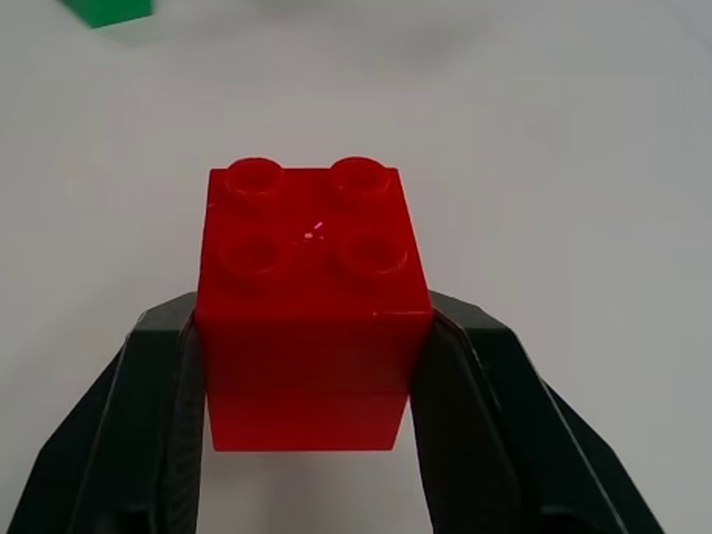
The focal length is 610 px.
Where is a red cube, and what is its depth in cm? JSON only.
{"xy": [313, 302], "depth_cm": 8.1}
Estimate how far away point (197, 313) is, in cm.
8.1
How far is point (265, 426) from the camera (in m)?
0.099
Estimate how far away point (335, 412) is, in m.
0.095
